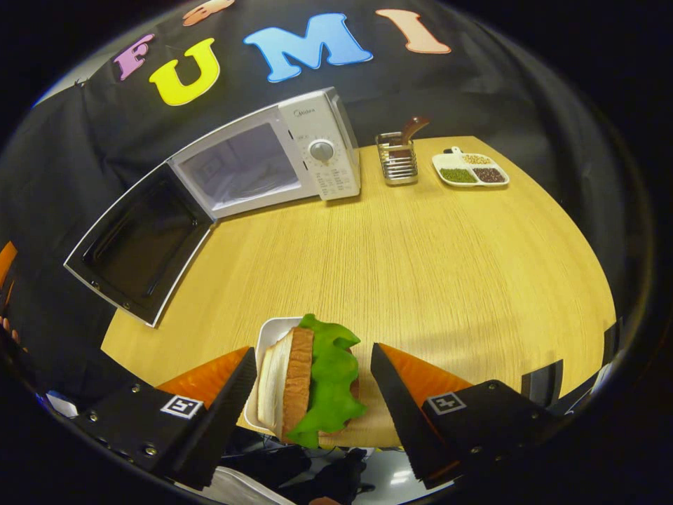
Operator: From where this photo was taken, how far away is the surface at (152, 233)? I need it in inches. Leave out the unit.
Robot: 13.4
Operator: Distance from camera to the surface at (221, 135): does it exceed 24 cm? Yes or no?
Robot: Yes
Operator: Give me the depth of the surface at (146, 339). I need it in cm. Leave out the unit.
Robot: 30.8
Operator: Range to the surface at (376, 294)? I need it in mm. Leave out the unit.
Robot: 279
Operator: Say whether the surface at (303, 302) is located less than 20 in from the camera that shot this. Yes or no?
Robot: Yes
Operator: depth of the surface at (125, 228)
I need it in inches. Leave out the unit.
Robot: 10.7
